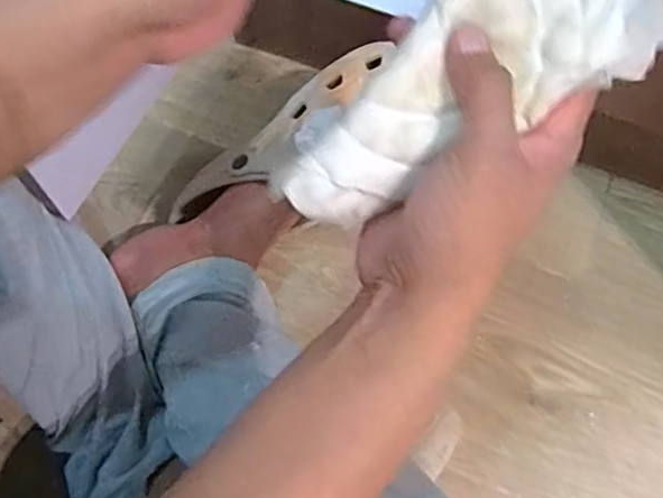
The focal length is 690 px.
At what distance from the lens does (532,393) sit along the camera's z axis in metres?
0.634

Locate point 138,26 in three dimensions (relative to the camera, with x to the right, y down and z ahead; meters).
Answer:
(-0.065, -0.075, 0.224)

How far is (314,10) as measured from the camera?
729mm

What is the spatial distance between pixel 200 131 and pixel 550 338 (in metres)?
0.400

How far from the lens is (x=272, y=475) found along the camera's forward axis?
293mm

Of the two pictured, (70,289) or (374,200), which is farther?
(70,289)

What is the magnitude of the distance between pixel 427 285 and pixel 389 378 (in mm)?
42

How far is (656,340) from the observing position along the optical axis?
25.85 inches

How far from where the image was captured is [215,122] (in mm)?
723

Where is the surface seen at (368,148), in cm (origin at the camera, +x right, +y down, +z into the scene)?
(1.6, -4.4, 30.3)

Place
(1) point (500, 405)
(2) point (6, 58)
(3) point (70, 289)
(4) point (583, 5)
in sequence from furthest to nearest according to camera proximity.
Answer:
1. (1) point (500, 405)
2. (3) point (70, 289)
3. (4) point (583, 5)
4. (2) point (6, 58)

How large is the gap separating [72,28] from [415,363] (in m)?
0.185

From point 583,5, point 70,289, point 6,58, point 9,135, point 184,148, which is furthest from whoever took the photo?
point 184,148

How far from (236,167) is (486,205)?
33.7 cm

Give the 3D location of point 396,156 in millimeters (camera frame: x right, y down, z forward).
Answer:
(28, -41, 304)

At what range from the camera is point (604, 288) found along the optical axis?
0.669 meters

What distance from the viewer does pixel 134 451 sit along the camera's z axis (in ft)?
1.694

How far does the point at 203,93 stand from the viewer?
2.380ft

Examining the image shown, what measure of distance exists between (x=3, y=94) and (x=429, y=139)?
17.2cm

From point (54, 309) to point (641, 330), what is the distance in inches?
20.17

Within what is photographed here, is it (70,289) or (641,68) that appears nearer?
(641,68)

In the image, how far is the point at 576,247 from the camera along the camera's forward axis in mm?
674
